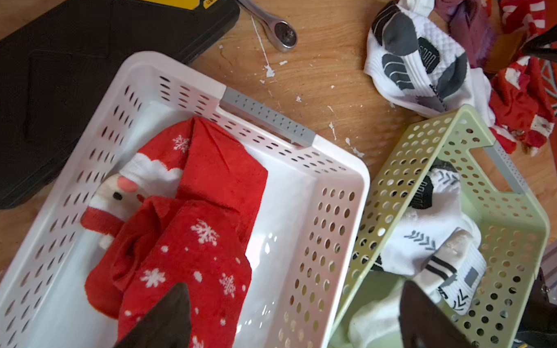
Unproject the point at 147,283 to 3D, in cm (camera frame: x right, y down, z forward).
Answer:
(-8.0, 6.1, 18.2)

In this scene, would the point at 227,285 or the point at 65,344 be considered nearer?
the point at 227,285

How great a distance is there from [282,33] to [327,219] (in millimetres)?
190

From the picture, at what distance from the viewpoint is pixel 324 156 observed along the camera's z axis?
234mm

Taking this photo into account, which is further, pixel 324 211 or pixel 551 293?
pixel 551 293

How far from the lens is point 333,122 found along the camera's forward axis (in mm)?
326

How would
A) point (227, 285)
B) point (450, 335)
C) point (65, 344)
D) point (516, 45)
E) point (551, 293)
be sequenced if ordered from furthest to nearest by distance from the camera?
point (551, 293) → point (516, 45) → point (65, 344) → point (227, 285) → point (450, 335)

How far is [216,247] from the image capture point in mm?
222

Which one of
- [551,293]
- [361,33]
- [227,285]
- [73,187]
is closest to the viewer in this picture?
[73,187]

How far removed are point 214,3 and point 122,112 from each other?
132 mm

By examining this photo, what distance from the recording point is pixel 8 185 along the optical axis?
204 millimetres

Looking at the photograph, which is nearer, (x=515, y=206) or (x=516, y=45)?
(x=515, y=206)

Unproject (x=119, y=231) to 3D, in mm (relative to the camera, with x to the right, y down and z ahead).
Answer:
(-122, 40, 226)

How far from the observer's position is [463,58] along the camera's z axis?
33.5 cm

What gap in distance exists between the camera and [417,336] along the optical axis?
0.278 ft

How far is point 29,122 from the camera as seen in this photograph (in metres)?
0.208

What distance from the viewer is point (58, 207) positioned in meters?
0.170

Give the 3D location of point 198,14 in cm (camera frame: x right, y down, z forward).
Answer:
(-7.4, -14.1, 24.6)

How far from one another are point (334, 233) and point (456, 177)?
17.6 centimetres

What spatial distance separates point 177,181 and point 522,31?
59.4 cm

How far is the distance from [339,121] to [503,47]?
35.6 cm

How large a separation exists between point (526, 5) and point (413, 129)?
364 mm

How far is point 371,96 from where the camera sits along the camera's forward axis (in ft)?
1.138
